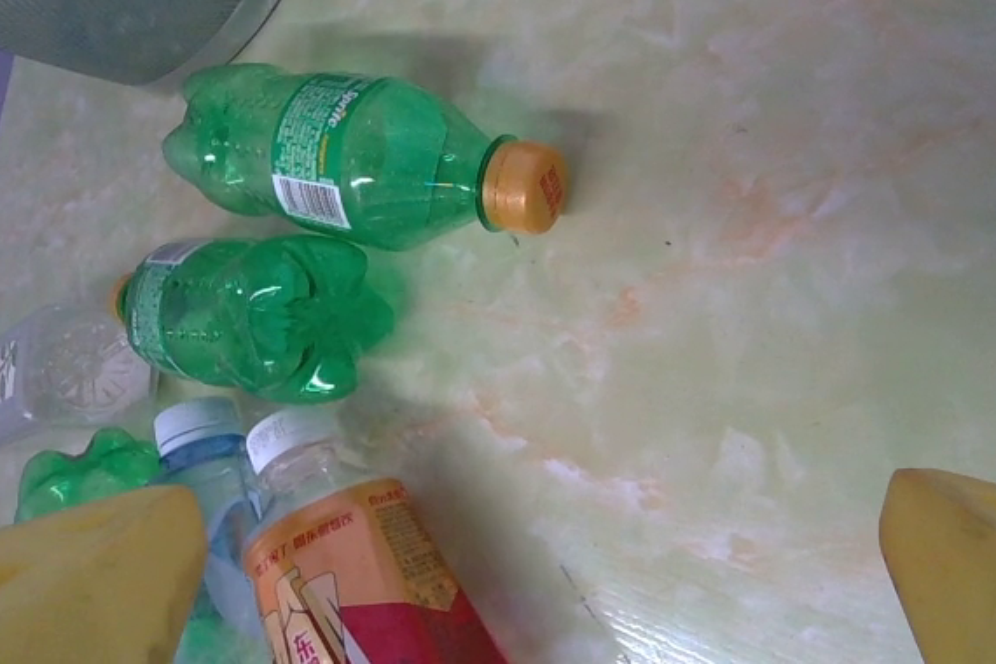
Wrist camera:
Vertical direction in the photo, the white cap at (287, 428) to the orange-capped green bottle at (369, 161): up.
The direction the white cap at (287, 428) must move sideways to be horizontally centred in the image is right.
